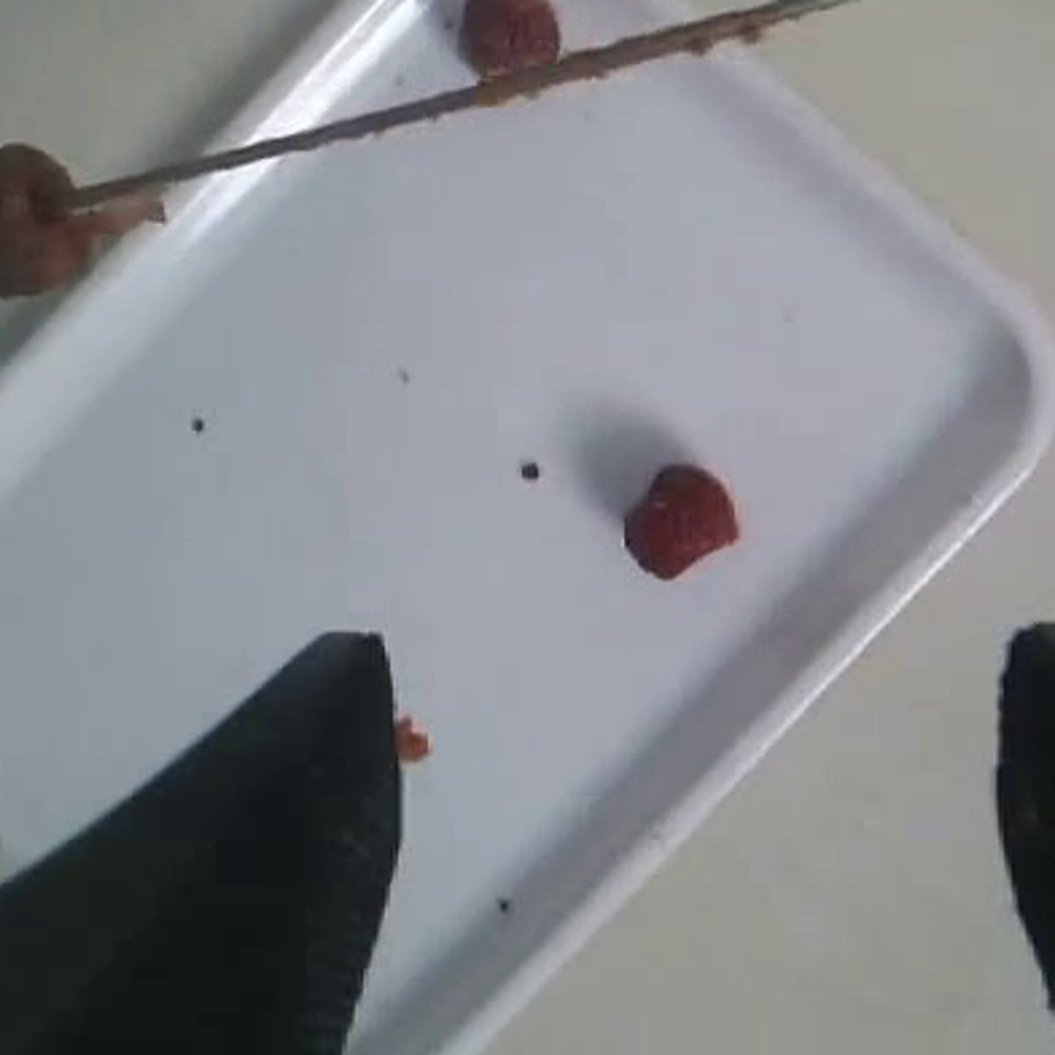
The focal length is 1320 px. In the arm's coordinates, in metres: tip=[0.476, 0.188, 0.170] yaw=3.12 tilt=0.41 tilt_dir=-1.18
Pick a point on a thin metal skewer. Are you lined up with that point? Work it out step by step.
Thin metal skewer: at (687, 39)
Spot straight below the gripper: (815, 517)
Gap right in the image ≈ -0.033 m
Gap up in the image ≈ 0.113 m
Image right, in the arm's axes = (cos(yaw), sin(yaw)) = (cos(3.12), sin(3.12)) = (-1.000, 0.022)
Image up, in the arm's axes = (-sin(yaw), cos(yaw)) = (-0.022, -1.000)
Move = gap right · image right + gap up · image up = -0.033 · (-1.000, 0.022) + 0.113 · (-0.022, -1.000) = (0.031, -0.114) m
Target = tip + move = (0.476, 0.188) + (0.031, -0.114) = (0.507, 0.074) m
Distance to move = √(0.031² + (-0.114)²) = 0.118 m
Lined up (within 0.02 m)? 0.118 ≥ 0.02, so no
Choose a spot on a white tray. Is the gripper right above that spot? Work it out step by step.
White tray: at (623, 275)
Spot straight below the gripper: (815, 517)
Gap right in the image ≈ -0.047 m
Gap up in the image ≈ 0.056 m
Image right, in the arm's axes = (cos(yaw), sin(yaw)) = (cos(3.12), sin(3.12)) = (-1.000, 0.022)
Image up, in the arm's axes = (-sin(yaw), cos(yaw)) = (-0.022, -1.000)
Move = gap right · image right + gap up · image up = -0.047 · (-1.000, 0.022) + 0.056 · (-0.022, -1.000) = (0.046, -0.057) m
Target = tip + move = (0.476, 0.188) + (0.046, -0.057) = (0.522, 0.131) m
Distance to move = √(0.046² + (-0.057)²) = 0.073 m
Lined up (within 0.02 m)? 0.073 ≥ 0.02, so no
